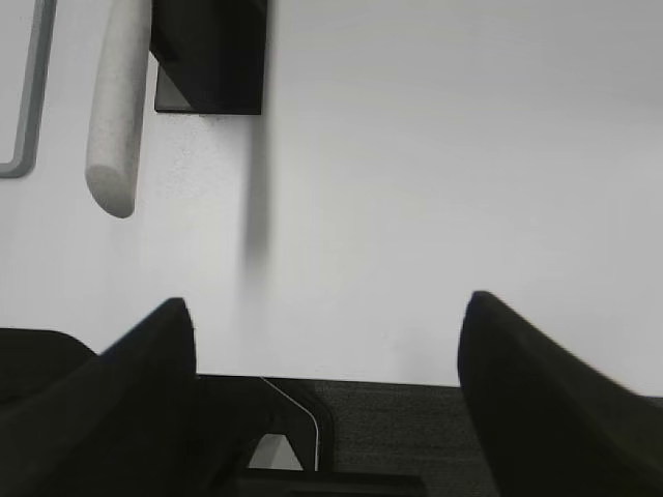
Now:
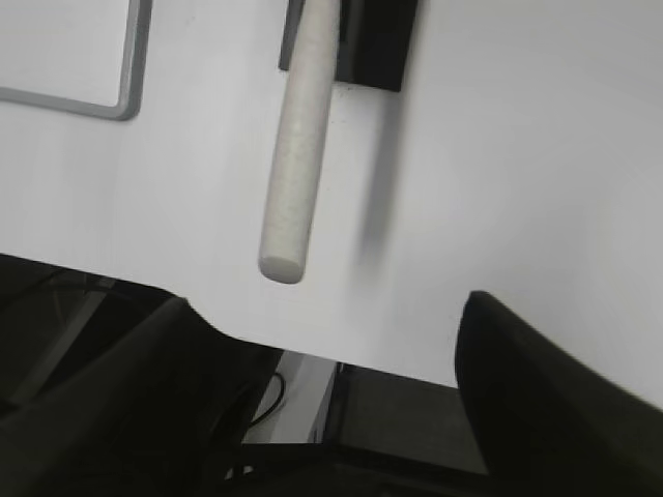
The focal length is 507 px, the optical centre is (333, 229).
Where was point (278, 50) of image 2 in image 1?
[154, 98]
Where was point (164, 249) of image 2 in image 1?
[56, 289]
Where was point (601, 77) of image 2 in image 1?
[422, 80]
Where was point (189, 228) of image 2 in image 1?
[80, 264]
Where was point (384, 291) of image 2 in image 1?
[275, 294]
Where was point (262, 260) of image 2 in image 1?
[86, 172]
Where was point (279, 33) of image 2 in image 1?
[154, 85]
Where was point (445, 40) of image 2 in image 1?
[293, 72]
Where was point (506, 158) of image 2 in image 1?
[361, 155]
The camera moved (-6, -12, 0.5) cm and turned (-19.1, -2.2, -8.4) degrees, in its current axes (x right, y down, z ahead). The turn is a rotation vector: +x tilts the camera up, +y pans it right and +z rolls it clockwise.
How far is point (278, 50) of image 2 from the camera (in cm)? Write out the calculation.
Same point in image 1: (154, 98)
Lens distortion: small
Without the rotation = (154, 98) rotated by (19.1, 2.2, 8.4) degrees = (185, -133)
Shift in y = -133 - 50 = -183 px
Pixels from centre = -133 - 229 = -362 px
Depth = (focal length * move down - pixels from centre * move ahead) / shift = (507 * (-12) - (-362) * 0.5) / (-183) = (-6084 - (-181)) / (-183) = -5903 / (-183) = 32.3 cm
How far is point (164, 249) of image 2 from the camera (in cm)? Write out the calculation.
Same point in image 1: (56, 289)
Lens distortion: small
Without the rotation = (56, 289) rotated by (19.1, 2.2, 8.4) degrees = (80, 78)
Shift in y = 78 - 249 = -171 px
Pixels from centre = 78 - 229 = -151 px
Depth = (focal length * move down - pixels from centre * move ahead) / shift = (507 * (-12) - (-151) * 0.5) / (-171) = (-6084 - (-75.5)) / (-171) = -6008.5 / (-171) = 35.1 cm
